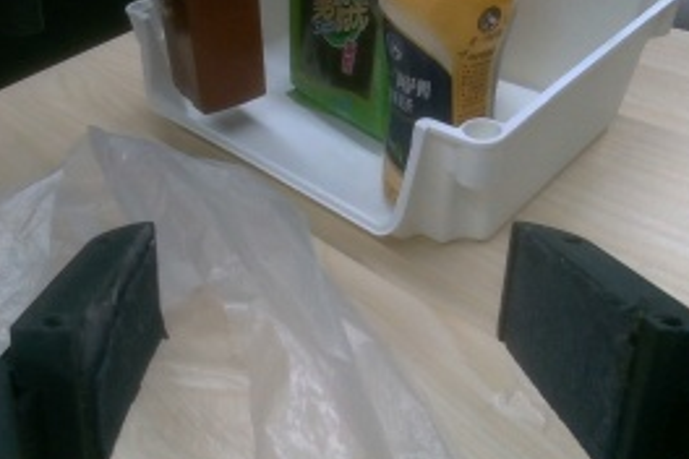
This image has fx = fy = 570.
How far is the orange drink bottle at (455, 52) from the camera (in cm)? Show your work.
Physical span ≈ 4.8 cm
Edge pixels: (387, 52), (499, 52)
Span in the image = 499 - 387 = 112 px
Distance from the camera = focal length * physical span / span in the image = 570 * 4.8 / 112 = 24.4 cm
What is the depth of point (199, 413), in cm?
24.6
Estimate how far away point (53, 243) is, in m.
0.241
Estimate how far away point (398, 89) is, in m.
0.273
